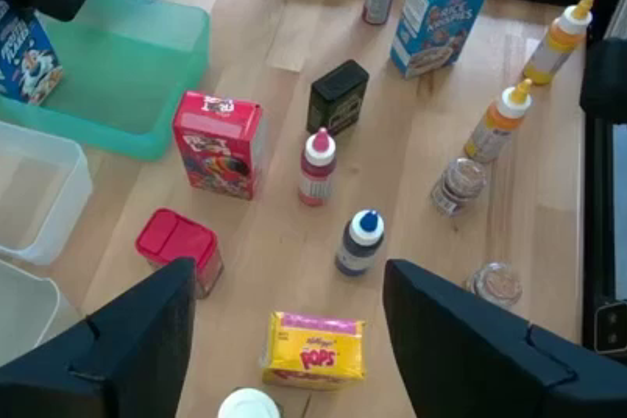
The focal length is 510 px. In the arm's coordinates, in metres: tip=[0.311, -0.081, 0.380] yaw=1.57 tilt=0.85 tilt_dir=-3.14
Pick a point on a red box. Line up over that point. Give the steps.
Red box: at (217, 142)
Where the gripper would land: (261, 411)
Error right in the image ~ -0.035 m
Error up in the image ~ 0.225 m
Image right, in the arm's axes = (cos(yaw), sin(yaw)) = (cos(1.57), sin(1.57)) = (0.001, 1.000)
Image up, in the arm's axes = (-sin(yaw), cos(yaw)) = (-1.000, 0.001)
Move = error right * image right + error up * image up = -0.035 * (0.001, 1.000) + 0.225 * (-1.000, 0.001) = (-0.225, -0.035) m
Target = tip + move = (0.311, -0.081) + (-0.225, -0.035) = (0.086, -0.116) m
Distance to move = sqrt((-0.225)**2 + (-0.035)**2) = 0.228 m
Lined up before moving (within 0.02 m)? 0.228 >= 0.02, so no
